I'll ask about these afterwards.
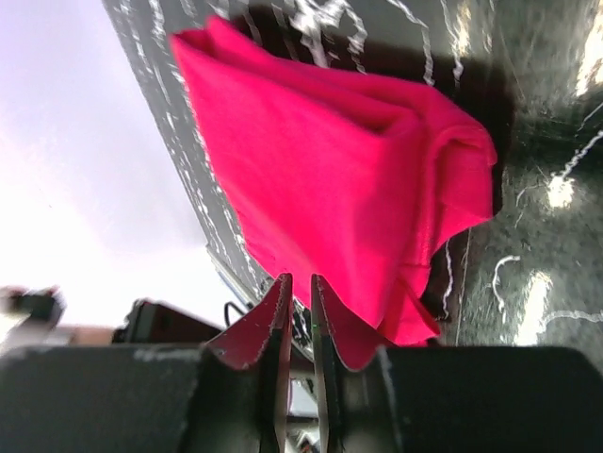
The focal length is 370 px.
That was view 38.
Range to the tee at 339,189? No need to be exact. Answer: It's 0.16 m away.
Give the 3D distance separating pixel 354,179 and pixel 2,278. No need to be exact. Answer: 0.74 m or so.
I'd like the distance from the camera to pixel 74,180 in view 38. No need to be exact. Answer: I'd say 0.63 m.
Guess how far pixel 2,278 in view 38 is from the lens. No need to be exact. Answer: Depth: 0.64 m.
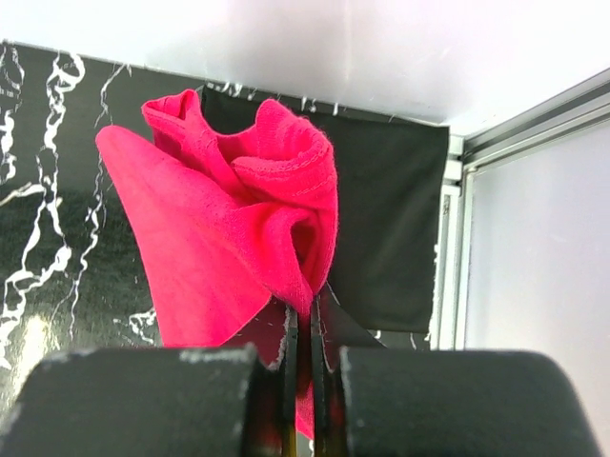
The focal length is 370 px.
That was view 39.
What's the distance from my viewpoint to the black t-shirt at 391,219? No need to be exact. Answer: Its depth is about 0.37 m.
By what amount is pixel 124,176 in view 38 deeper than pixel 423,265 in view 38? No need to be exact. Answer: It's 0.50 m farther away.
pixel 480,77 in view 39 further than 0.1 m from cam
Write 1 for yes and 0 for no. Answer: 1
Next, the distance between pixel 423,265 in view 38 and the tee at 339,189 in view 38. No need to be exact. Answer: It comes to 0.05 m.
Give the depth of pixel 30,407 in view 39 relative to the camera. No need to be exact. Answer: Close to 0.03 m.
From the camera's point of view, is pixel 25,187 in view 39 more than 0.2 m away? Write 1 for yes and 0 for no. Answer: 1
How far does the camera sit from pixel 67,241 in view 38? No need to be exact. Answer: I'd estimate 0.67 m.
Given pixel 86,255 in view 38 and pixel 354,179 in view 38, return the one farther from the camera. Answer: Pixel 86,255 in view 38 is deeper.
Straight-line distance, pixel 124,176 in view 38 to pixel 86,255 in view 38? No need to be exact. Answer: Somewhere around 0.17 m.
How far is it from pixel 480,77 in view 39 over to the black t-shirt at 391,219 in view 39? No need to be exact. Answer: About 0.14 m.
